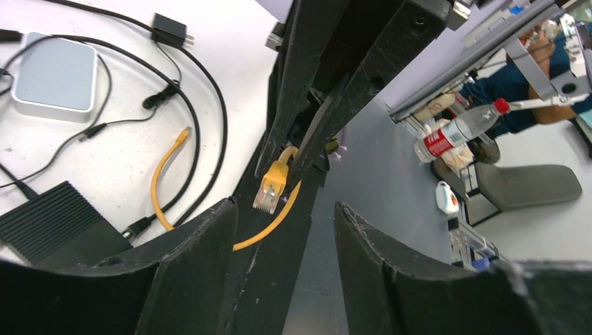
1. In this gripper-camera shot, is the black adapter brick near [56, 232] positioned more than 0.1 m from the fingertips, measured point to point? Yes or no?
yes
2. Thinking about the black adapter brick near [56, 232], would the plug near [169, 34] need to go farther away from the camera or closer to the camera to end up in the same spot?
closer
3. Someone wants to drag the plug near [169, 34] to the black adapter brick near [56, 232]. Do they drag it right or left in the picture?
left
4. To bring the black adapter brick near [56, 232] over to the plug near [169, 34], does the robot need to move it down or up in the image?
up
